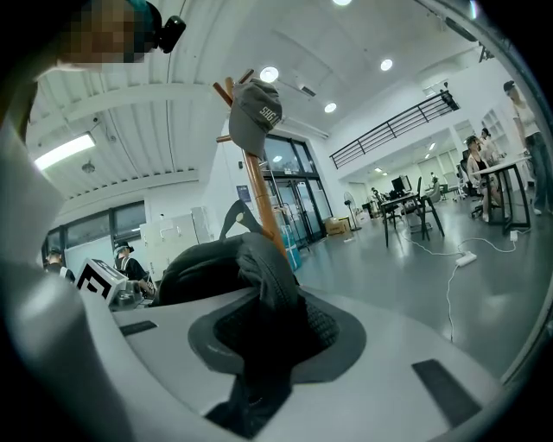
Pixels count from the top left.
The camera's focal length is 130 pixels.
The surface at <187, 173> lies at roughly 2.39 metres from the camera.
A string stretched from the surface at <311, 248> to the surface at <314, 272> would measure 1.78 metres.
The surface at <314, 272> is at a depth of 2.08 metres.
